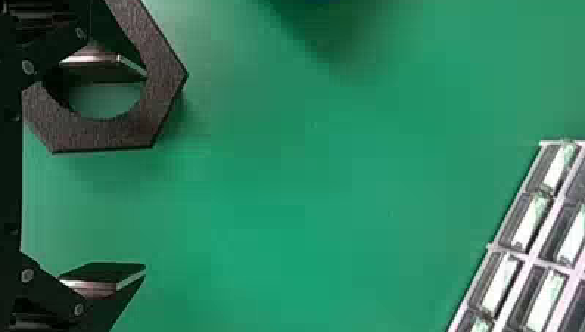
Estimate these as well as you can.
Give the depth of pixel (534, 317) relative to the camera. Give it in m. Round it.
0.31
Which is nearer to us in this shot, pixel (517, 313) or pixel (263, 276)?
pixel (263, 276)
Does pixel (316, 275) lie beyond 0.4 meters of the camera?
No.
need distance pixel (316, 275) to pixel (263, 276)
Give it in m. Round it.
0.05
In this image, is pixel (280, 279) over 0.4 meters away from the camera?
No.
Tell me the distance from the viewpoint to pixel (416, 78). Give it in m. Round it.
0.33
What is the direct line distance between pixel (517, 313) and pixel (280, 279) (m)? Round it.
0.26
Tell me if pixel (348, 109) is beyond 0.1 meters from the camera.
Yes.
